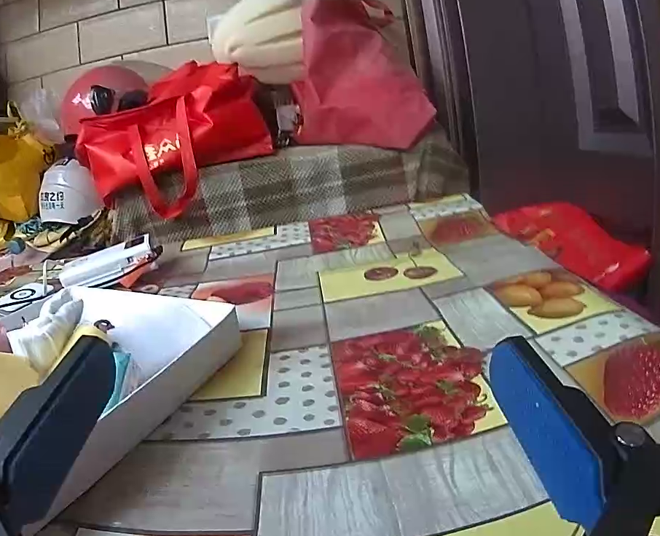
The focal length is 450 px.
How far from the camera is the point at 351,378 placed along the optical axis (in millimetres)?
341

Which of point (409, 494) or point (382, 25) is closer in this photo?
point (409, 494)

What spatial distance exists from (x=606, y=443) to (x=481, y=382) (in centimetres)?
24.8

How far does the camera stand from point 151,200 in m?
0.828

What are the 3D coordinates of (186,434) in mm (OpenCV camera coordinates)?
(-97, 119, 289)

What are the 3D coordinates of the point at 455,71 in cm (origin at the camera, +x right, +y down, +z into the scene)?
(27.4, -41.0, 86.4)

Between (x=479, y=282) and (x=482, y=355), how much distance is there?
0.139 meters

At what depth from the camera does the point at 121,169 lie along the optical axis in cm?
81.4

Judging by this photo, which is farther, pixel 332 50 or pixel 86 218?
pixel 86 218

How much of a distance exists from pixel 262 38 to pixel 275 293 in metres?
0.617

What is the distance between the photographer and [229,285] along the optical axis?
0.568 meters

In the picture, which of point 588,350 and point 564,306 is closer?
point 588,350

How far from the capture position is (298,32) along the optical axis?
846mm

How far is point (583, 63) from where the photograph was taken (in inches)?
26.61

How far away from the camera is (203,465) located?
257 millimetres

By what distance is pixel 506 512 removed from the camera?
0.194 metres

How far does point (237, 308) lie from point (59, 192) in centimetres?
71.6

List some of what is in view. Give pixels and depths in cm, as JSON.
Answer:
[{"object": "dark door", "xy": [636, 8], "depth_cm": 48.7}, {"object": "tray", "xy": [175, 370], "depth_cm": 31.7}]
